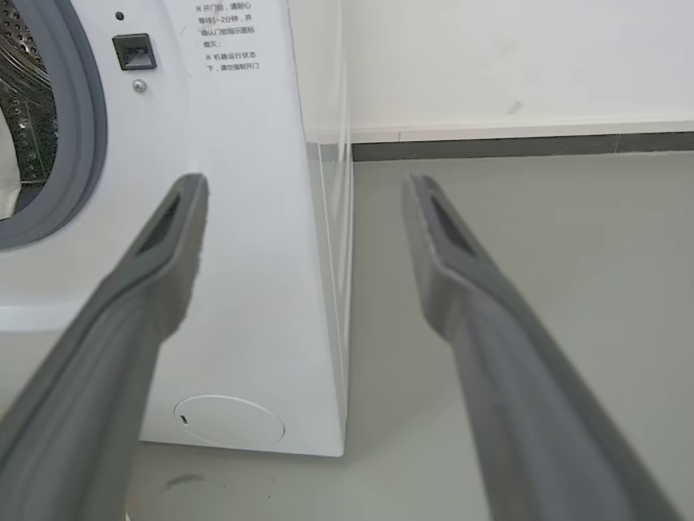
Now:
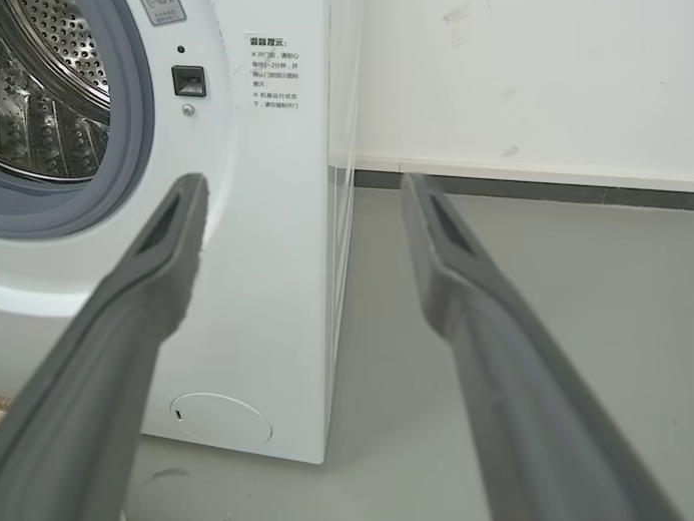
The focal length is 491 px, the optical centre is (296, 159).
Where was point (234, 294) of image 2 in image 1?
[222, 287]
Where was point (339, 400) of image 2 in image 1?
[356, 385]
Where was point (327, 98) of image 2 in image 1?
[292, 53]
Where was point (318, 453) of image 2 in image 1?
[337, 445]
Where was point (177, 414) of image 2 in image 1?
[182, 418]
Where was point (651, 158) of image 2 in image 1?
[663, 99]
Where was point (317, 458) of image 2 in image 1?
[337, 451]
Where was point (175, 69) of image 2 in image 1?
[117, 40]
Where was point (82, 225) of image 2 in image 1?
[51, 228]
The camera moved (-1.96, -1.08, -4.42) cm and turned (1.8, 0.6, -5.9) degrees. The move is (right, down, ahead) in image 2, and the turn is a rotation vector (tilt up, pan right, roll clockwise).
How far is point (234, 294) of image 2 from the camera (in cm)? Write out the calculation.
Same point in image 1: (222, 287)
Lens distortion: small
With the camera's turn undone = (222, 287) rotated by (-1.8, -0.6, 5.9) degrees = (202, 295)
Shift in x = 202 − 234 = -32 px
Pixels from centre = 202 − 296 = -94 px
Depth = (focal length × move right − pixels from centre × move ahead) ÷ shift = (491 × (-1.96) − (-94) × (-4.42)) ÷ (-32) = (-962.36 − 415.48) ÷ (-32) = -1377.84 ÷ (-32) = 43.1 cm
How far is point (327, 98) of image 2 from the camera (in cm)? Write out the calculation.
Same point in image 1: (292, 53)
Lens distortion: small
With the camera's turn undone = (292, 53) rotated by (-1.8, -0.6, 5.9) degrees = (297, 69)
Shift in x = 297 − 327 = -30 px
Pixels from centre = 297 − 296 = 1 px
Depth = (focal length × move right − pixels from centre × move ahead) ÷ shift = (491 × (-1.96) − 1 × (-4.42)) ÷ (-30) = (-962.36 − (-4.42)) ÷ (-30) = -957.94 ÷ (-30) = 31.9 cm
